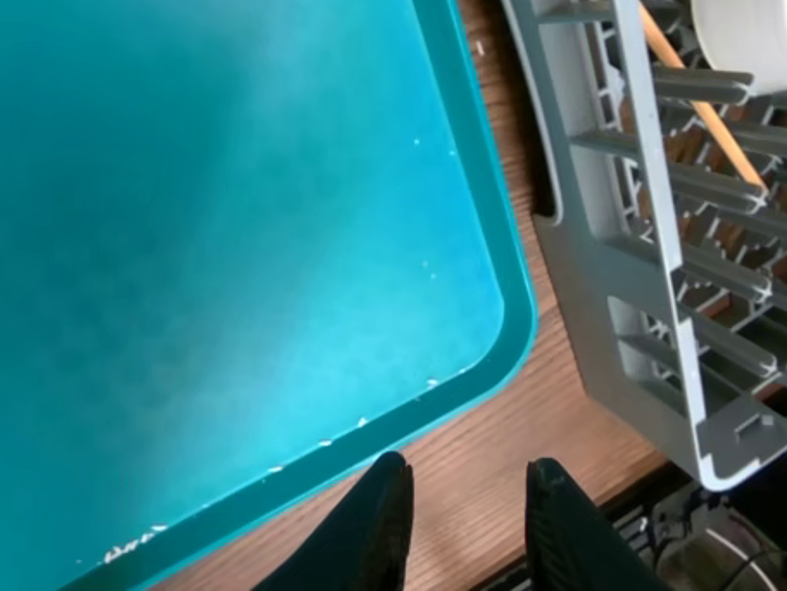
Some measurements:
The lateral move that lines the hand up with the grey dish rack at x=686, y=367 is 10.1 cm to the right.
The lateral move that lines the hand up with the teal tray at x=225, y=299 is 11.5 cm to the left.
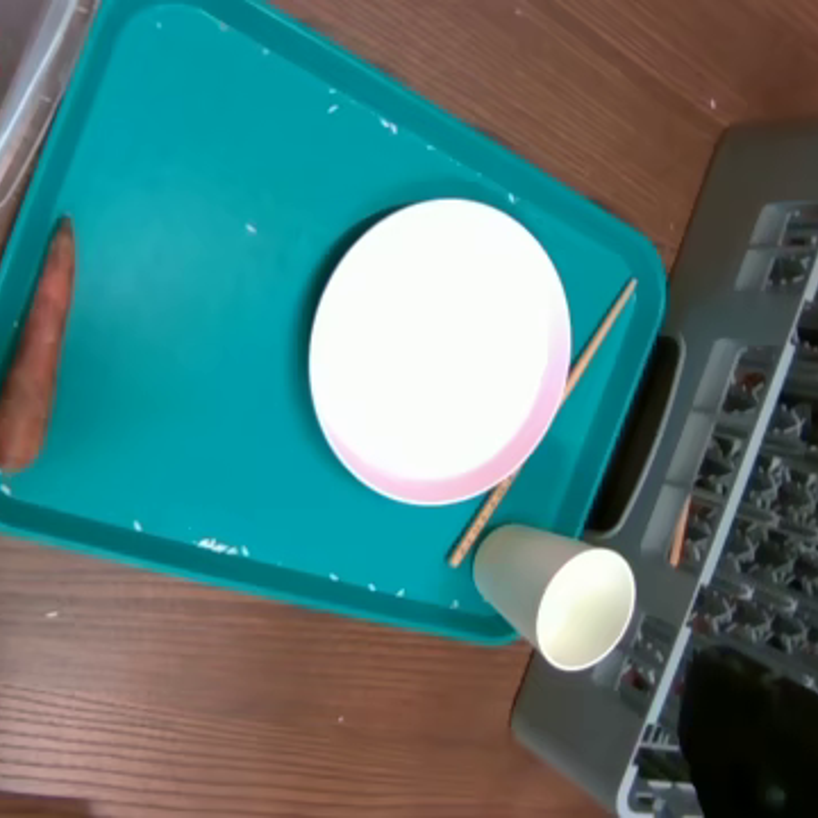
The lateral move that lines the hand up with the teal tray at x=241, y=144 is 4.9 cm to the left.
